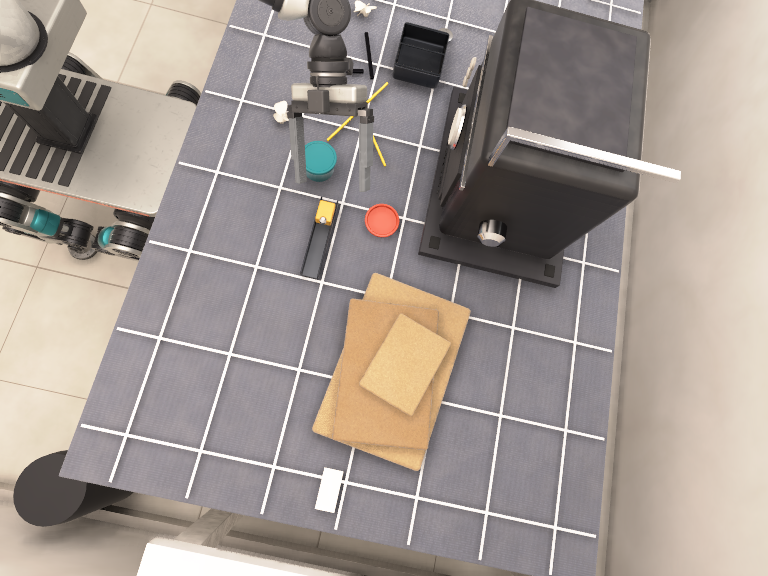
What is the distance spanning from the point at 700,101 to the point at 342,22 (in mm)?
1522

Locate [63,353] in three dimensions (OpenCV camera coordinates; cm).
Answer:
(-110.5, 22.6, 167.2)

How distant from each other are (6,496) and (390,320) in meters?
1.361

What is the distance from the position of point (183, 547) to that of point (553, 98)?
1.011 metres

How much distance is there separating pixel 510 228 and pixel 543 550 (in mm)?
674

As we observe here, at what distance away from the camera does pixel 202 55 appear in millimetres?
2024

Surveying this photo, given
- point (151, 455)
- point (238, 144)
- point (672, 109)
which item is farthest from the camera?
point (672, 109)

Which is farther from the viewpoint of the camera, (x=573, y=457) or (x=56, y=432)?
(x=56, y=432)

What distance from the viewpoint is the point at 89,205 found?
181.2 centimetres

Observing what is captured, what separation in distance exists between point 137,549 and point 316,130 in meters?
1.214

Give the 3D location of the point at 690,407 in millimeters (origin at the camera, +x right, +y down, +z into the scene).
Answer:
(890, 347, 1408)

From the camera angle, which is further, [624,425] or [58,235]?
[624,425]

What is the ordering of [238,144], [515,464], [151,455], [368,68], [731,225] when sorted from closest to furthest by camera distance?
[151,455] → [515,464] → [238,144] → [368,68] → [731,225]

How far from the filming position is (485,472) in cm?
103.4

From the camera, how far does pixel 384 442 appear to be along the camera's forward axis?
0.990 m

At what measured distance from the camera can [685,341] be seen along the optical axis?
4.900 ft

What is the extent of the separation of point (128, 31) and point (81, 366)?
1.379 meters

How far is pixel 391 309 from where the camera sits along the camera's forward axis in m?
1.062

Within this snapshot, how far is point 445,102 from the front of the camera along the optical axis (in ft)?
4.115

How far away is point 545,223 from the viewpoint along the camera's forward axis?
96.2cm

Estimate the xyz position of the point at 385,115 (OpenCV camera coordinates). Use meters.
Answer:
(0.004, -0.436, 1.225)

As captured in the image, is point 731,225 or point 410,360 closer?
point 410,360

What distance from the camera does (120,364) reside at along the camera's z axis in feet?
3.300
